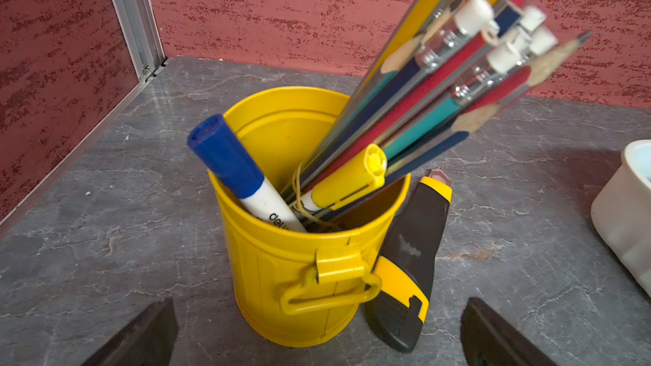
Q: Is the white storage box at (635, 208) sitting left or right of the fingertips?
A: right
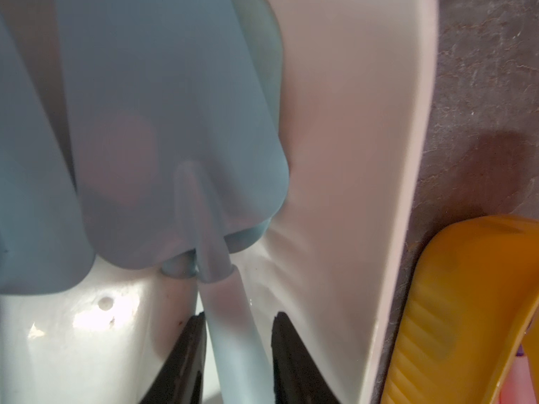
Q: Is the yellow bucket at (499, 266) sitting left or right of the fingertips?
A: right
